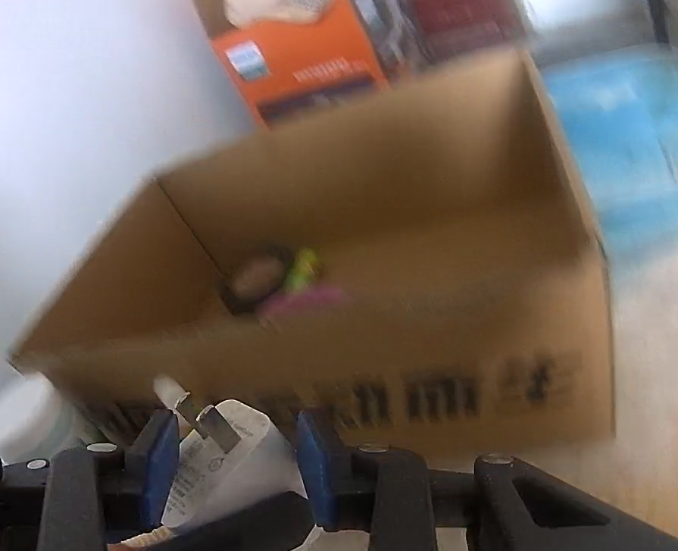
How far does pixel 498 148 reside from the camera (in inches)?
14.49

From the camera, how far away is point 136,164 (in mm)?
1215

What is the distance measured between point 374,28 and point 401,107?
1040 millimetres

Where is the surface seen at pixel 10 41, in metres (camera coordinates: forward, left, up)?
(0.926, 0.637, 0.482)

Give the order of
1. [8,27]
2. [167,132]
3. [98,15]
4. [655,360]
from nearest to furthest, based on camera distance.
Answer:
[655,360], [8,27], [98,15], [167,132]

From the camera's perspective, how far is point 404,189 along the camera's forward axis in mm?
403

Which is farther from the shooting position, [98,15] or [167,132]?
[167,132]

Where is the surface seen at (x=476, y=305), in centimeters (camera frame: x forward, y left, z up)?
(18.7, -4.7, -1.0)

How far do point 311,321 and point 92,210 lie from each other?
1.027 metres

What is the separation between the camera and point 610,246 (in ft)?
1.068

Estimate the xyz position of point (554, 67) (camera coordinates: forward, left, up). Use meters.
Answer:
(1.607, -0.695, 0.639)

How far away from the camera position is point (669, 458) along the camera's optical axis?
0.210 m

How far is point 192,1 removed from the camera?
4.782 feet

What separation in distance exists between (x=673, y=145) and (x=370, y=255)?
0.840 feet

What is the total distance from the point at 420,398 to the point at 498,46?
6.496 ft

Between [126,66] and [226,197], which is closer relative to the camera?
[226,197]

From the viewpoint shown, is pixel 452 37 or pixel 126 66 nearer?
pixel 126 66

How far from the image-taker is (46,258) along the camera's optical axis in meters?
0.974

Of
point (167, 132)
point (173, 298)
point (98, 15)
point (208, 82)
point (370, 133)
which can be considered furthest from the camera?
point (208, 82)

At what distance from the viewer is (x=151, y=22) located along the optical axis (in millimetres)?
1306

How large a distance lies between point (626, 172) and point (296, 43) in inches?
42.83

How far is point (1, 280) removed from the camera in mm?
878

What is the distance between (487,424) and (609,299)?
0.080 meters
